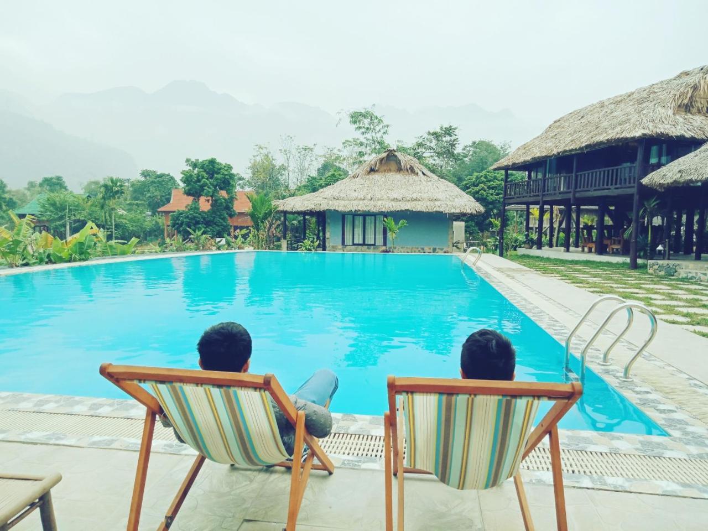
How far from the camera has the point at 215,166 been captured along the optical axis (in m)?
25.2

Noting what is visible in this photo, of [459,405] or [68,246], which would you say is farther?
[68,246]

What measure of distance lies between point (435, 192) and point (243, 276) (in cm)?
1235

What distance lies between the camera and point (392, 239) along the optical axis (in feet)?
73.3

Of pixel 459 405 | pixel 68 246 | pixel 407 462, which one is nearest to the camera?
pixel 459 405

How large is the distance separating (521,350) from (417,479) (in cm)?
367

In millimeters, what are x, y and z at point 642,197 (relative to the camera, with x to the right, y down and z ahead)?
(8900, -2091, 15055)

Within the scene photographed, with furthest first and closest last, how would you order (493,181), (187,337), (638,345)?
1. (493,181)
2. (187,337)
3. (638,345)

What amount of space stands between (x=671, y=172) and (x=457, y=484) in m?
12.9

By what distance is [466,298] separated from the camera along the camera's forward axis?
29.7 ft

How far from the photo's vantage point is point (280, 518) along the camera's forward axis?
207cm

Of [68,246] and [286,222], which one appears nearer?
[68,246]

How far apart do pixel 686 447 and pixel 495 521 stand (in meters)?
1.54

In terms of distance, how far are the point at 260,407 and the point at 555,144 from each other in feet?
59.8

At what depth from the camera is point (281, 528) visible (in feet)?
6.59

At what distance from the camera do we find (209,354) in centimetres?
202

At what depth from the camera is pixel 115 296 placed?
9.29m

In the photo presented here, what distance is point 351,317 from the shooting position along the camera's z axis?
749cm

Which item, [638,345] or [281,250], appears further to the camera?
[281,250]

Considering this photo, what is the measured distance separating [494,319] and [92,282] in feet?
29.1

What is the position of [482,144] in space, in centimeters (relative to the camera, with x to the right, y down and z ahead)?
(1170, -1100, 4441)

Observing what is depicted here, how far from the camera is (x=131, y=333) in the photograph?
6449mm

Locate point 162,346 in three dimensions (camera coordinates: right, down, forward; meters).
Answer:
(-2.32, 0.98, 5.92)
